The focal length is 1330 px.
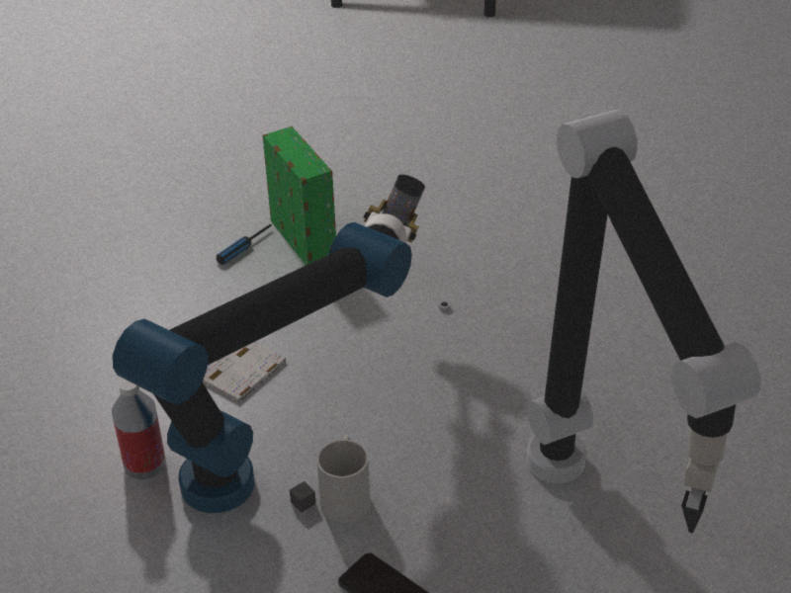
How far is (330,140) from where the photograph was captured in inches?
111.47

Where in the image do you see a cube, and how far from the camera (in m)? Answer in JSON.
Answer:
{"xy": [303, 496], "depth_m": 2.043}

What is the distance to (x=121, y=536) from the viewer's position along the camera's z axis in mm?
2027

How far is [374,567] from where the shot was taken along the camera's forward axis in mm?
1963

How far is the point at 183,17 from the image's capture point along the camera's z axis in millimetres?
3250

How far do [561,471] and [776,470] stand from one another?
13.72 inches

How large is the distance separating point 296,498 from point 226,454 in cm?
13.7

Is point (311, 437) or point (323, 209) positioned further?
point (323, 209)

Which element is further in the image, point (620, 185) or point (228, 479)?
point (228, 479)

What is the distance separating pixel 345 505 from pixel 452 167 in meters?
0.96

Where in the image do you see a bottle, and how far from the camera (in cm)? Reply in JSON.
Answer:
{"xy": [404, 198], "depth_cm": 224.4}

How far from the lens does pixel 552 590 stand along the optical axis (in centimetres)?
193.7

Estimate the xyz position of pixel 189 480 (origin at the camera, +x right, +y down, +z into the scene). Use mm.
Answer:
(-321, 287, 2063)

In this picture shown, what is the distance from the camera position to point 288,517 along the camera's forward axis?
204.9 cm

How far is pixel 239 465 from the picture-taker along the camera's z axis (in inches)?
80.10

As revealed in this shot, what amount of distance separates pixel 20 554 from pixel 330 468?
48.6cm

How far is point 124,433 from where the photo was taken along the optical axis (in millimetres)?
2047

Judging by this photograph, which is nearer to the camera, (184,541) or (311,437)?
(184,541)

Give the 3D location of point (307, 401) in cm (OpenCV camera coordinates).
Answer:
(-14.8, 17.8, 223.9)
